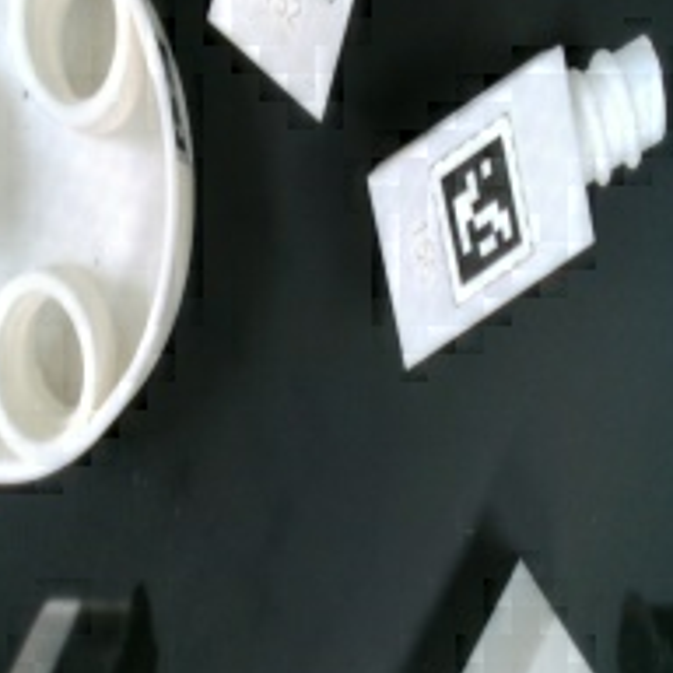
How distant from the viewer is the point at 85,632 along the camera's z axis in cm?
7.5

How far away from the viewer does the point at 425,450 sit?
0.685ft

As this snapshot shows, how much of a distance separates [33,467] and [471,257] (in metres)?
0.14

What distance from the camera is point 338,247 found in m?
0.20

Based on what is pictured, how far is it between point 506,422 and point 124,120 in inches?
5.82

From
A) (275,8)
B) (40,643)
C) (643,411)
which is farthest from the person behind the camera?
(643,411)

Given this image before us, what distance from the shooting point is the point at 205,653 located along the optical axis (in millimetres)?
208

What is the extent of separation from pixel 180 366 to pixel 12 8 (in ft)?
0.26

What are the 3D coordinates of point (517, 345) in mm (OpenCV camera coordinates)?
(68, 2, 208)

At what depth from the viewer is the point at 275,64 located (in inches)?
6.34

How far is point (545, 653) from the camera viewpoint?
0.19m

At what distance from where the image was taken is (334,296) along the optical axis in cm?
20.2

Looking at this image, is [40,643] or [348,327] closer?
[40,643]

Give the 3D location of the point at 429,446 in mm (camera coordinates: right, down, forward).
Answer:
(35, 24, 209)

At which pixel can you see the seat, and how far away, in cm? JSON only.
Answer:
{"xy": [40, 208], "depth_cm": 18.6}

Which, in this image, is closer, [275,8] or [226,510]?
[275,8]

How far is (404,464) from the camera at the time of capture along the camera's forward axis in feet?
0.69

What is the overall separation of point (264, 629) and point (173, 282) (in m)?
0.08
